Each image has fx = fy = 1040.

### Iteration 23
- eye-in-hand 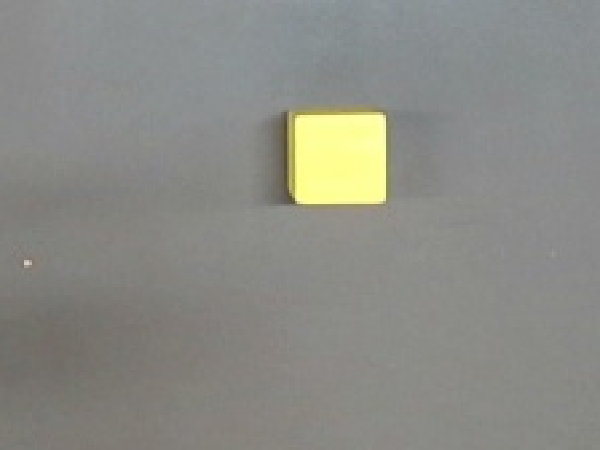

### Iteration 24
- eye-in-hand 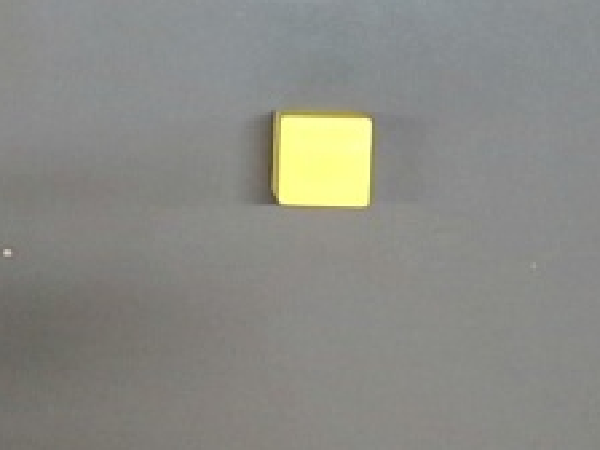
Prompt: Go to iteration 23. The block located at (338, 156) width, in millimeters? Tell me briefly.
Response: It measures about 55 mm.

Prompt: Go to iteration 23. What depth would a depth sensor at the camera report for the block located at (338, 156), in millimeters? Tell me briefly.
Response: 561 mm or so.

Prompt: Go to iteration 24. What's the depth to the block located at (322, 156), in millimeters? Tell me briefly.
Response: The block located at (322, 156) sits about 560 mm away.

